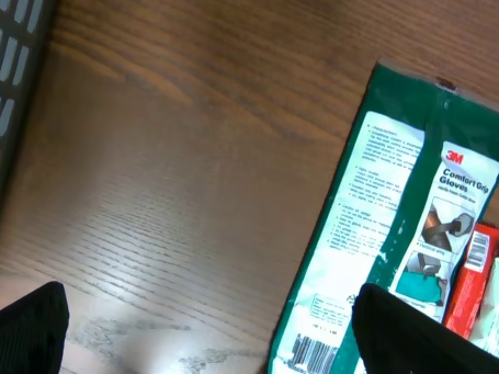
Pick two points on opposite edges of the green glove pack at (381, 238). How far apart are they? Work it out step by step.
Actual span ≈ 12.3 cm
Endpoints: (320, 215), (456, 267)
Span in pixels = √((456 − 320)² + (267 − 215)²) = 146 px
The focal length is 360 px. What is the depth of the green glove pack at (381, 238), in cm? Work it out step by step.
Distance from the camera = focal length × actual span ÷ span in pixels = 360 × 12.3 ÷ 146 = 30.3 cm
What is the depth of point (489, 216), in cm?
31.0
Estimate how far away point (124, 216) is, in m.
0.298
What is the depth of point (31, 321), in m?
0.080
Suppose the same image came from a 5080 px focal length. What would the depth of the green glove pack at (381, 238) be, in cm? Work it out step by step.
Distance from the camera = focal length × actual span ÷ span in pixels = 5080 × 12.3 ÷ 146 = 428.0 cm
